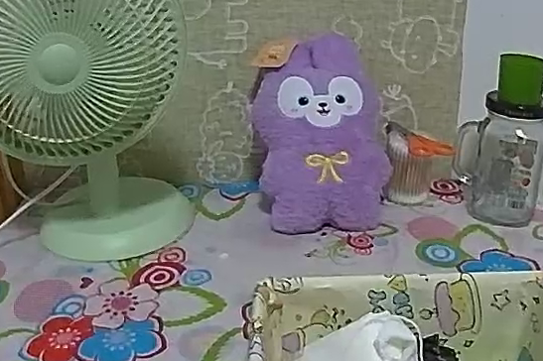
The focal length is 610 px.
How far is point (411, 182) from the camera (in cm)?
69.7
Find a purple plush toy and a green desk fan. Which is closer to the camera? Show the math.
Purple plush toy: at (313, 114), depth: about 62.5 cm
Green desk fan: at (65, 29), depth: about 43.8 cm
Compare the depths: 43.8 < 62.5
Closer to the camera: green desk fan
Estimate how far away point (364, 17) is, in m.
0.69
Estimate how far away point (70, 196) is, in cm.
64.6
